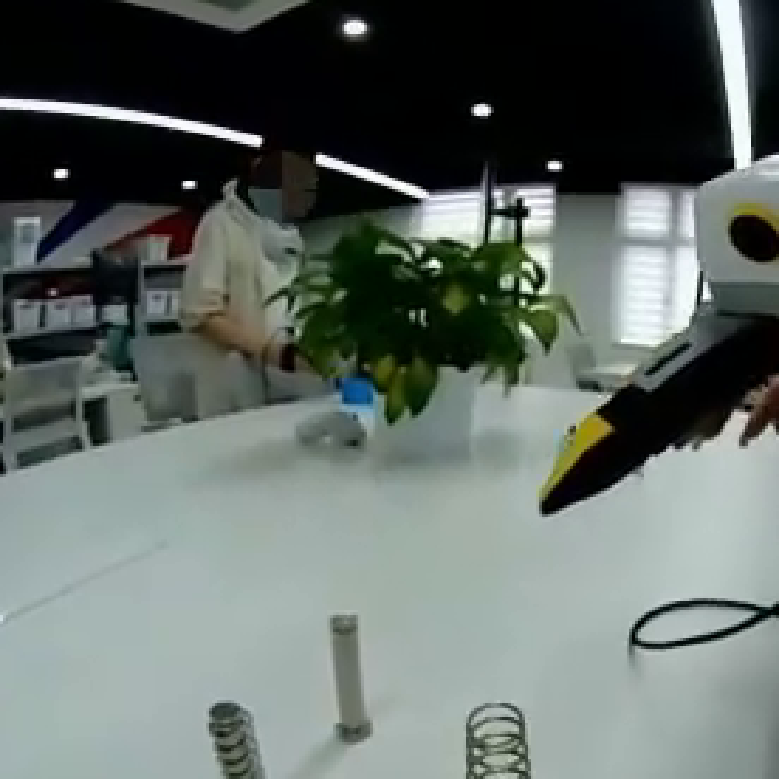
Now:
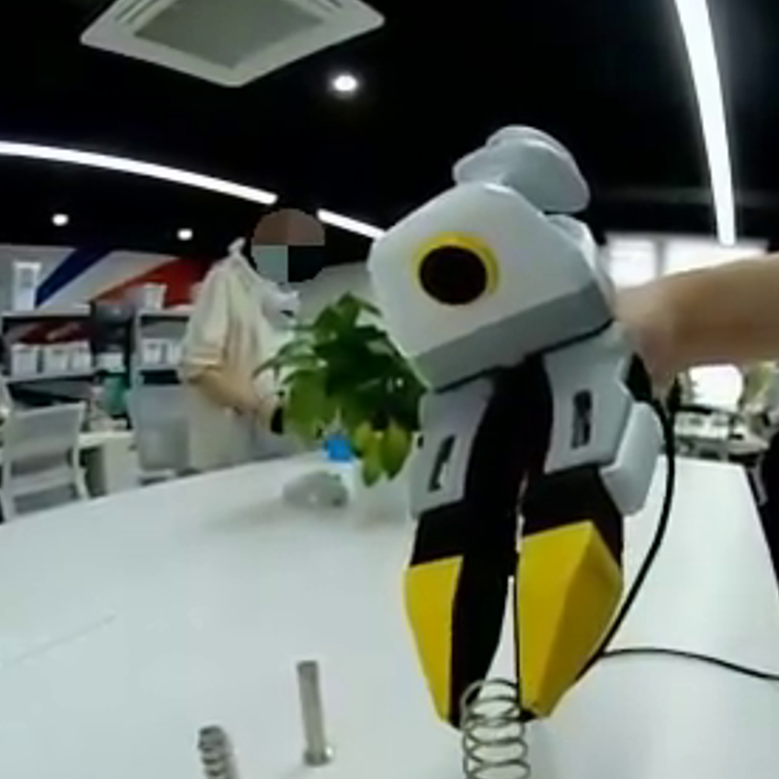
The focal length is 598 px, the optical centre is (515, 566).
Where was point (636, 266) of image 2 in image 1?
[653, 214]
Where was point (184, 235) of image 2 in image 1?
[188, 186]
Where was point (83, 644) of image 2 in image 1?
[77, 601]
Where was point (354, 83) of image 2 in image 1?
[363, 27]
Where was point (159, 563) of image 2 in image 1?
[163, 509]
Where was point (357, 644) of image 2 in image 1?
[392, 598]
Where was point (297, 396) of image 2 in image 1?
[311, 331]
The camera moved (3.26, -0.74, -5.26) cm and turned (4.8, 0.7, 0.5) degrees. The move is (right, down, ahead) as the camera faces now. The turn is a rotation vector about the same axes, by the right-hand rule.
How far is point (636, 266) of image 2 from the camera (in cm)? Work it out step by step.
In image 1: (653, 214)
Lens distortion: too large to triangulate
Depth ≈ 514.8 cm
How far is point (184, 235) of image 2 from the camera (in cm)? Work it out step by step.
In image 1: (188, 186)
Lens distortion: too large to triangulate
Depth ≈ 482.4 cm
